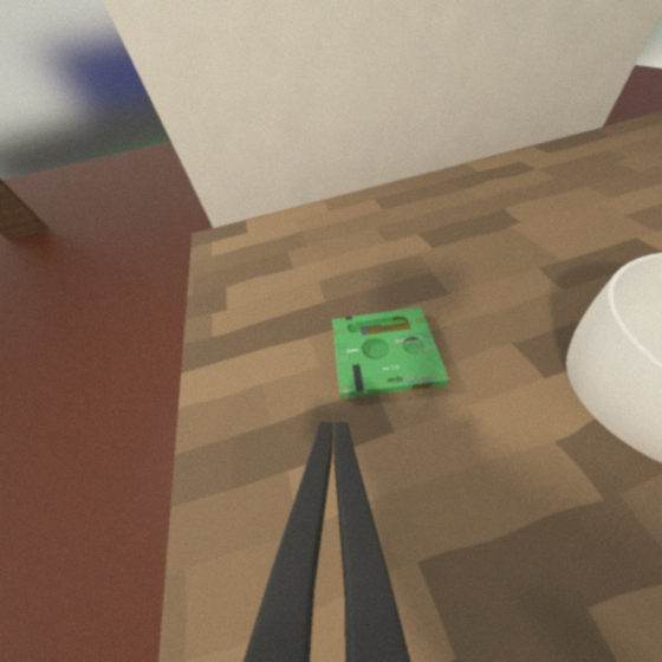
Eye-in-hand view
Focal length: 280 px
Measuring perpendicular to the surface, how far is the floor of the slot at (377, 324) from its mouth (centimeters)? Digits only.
0.5
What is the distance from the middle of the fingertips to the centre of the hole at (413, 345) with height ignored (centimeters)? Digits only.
10.7
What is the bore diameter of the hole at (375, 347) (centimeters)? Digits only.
2.3
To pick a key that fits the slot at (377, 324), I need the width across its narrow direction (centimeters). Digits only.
1.2
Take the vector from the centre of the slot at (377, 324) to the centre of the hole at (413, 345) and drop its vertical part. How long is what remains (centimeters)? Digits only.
3.8
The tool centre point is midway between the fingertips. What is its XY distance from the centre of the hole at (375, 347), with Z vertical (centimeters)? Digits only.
9.3
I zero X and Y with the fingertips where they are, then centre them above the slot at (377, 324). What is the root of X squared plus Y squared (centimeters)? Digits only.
11.9
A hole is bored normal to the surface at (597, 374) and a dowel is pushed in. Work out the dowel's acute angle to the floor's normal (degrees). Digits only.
84
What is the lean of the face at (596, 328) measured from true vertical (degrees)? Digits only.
2
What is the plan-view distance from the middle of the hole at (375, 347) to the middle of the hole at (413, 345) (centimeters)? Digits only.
3.1
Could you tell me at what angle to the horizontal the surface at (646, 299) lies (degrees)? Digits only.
82
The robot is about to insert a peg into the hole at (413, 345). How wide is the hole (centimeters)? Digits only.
1.8
